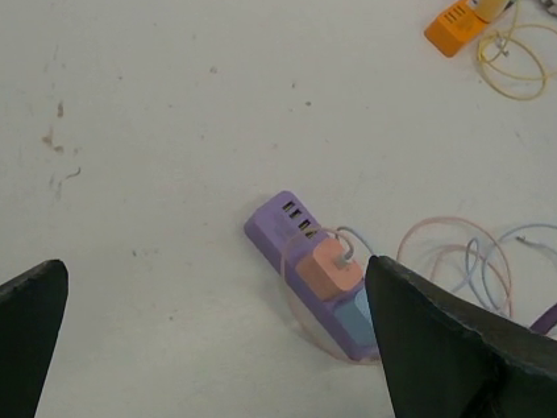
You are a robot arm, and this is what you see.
Seen from the camera, pixel column 472, row 45 lies further off than pixel column 456, row 179 by about 9.7 cm.
From pixel column 120, row 90 to pixel column 199, row 400 it is 29.5 cm.
Between pixel column 199, row 400 and pixel column 361, row 106, the one more in the foreground is pixel column 199, row 400.
Weighing pixel column 63, row 46 against pixel column 346, row 28 for camera distance, the nearer is pixel column 63, row 46.
The real-world distance between pixel column 63, row 46 and pixel column 472, row 45 is approximately 50.7 cm.
From the lens, pixel column 120, row 90 is about 49.2 cm away.
The vector from pixel column 346, row 28 to pixel column 361, row 106 has a length of 11.2 cm.
